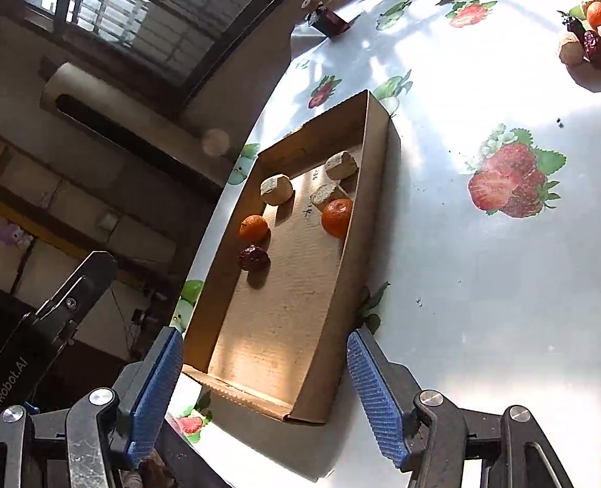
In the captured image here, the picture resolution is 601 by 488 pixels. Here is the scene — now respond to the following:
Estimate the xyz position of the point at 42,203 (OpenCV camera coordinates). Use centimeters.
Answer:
(-159.6, -26.5, 154.0)

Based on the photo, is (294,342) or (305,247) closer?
(294,342)

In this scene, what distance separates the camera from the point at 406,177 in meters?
0.26

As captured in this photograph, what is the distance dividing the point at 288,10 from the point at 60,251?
189.7 centimetres

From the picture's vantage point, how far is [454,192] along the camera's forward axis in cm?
21.2

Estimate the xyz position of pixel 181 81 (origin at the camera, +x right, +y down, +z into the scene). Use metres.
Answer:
(-0.781, -1.118, 1.902)

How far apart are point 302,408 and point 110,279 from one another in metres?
0.13

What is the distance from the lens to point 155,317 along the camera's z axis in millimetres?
1778

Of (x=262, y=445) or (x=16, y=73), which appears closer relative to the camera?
(x=262, y=445)

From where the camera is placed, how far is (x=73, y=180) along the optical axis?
164.9 cm

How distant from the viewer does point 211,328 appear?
0.36 m

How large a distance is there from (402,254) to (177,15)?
1841mm

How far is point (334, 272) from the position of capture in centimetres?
26.4

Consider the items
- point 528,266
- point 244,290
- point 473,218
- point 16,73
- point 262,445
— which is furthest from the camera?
point 16,73

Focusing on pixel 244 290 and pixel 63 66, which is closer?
pixel 244 290

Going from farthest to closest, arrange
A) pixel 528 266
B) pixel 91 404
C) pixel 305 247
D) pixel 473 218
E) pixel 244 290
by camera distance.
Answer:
pixel 244 290, pixel 305 247, pixel 473 218, pixel 528 266, pixel 91 404

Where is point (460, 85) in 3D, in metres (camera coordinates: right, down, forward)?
(0.153, -0.146, 0.249)

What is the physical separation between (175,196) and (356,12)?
1.77 m

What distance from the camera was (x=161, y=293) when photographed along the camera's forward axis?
1.83 meters

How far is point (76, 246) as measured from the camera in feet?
5.54

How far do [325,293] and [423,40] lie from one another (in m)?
0.33

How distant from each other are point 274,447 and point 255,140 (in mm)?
476

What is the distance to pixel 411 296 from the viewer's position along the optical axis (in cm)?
20.3
